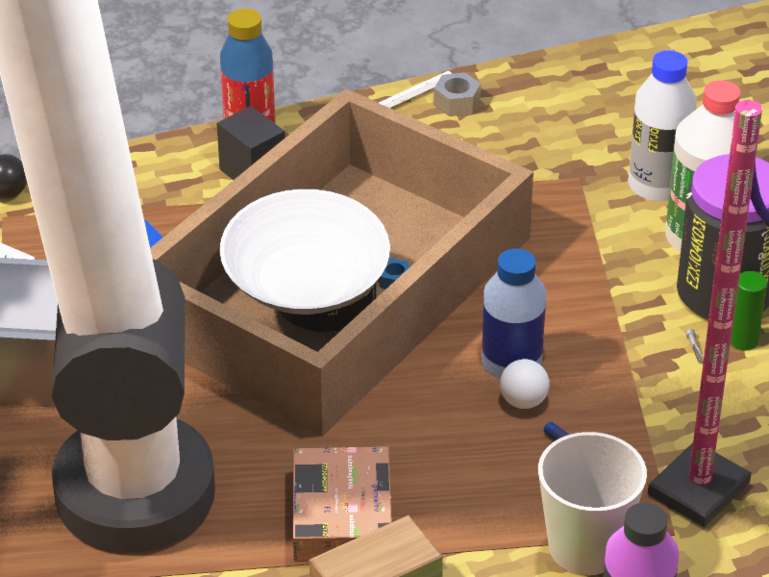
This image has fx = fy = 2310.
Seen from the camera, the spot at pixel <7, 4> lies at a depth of 1.4 metres.
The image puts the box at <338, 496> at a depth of 1.8 metres.
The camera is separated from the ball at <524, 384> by 1.8 metres.
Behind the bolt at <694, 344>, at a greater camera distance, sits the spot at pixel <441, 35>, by 1.4 metres.
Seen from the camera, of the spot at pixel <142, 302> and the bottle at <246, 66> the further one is the bottle at <246, 66>.
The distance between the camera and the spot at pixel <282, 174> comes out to 2.0 metres.
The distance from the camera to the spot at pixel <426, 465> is 1.8 metres.
